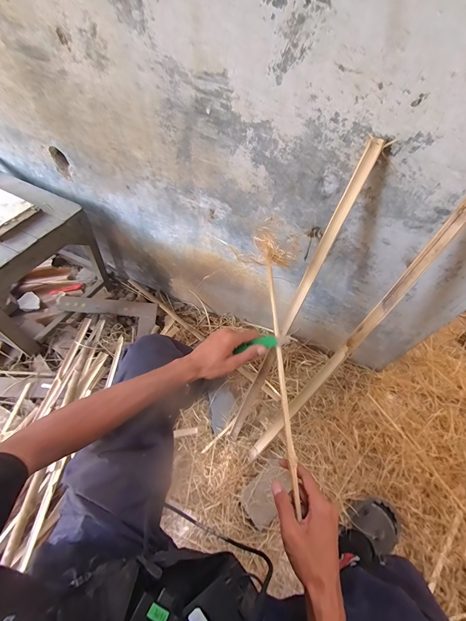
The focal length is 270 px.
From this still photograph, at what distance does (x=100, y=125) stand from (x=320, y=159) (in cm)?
54.7

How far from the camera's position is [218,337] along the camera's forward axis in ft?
1.65

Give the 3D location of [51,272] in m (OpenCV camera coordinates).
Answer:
(-0.801, -0.166, 1.212)

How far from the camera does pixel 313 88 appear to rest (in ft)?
1.56

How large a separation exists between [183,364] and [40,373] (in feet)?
2.55

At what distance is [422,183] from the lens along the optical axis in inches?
20.46

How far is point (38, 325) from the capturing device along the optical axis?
109.2 centimetres

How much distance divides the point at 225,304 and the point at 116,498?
2.526 feet

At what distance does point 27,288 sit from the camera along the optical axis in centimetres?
118.8

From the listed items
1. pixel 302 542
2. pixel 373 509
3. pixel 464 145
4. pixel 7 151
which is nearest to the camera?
pixel 302 542

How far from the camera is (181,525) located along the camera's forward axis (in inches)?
30.66

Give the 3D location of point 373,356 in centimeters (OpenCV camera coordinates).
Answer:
(49.8, 16.5, 97.6)

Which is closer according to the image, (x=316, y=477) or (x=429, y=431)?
(x=316, y=477)

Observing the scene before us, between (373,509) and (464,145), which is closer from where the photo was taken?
(464,145)

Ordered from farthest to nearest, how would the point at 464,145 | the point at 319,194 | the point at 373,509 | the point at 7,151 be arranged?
the point at 7,151 > the point at 373,509 > the point at 319,194 > the point at 464,145

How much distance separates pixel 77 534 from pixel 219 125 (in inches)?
31.37

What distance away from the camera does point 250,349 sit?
19.42 inches

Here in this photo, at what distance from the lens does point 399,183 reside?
1.758 feet

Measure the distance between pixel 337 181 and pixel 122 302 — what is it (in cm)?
94.5

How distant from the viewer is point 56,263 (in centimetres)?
129.6

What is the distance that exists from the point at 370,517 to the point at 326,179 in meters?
0.88

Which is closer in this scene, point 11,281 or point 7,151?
point 11,281

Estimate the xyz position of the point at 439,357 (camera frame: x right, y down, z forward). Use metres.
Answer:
(0.827, 0.189, 1.097)
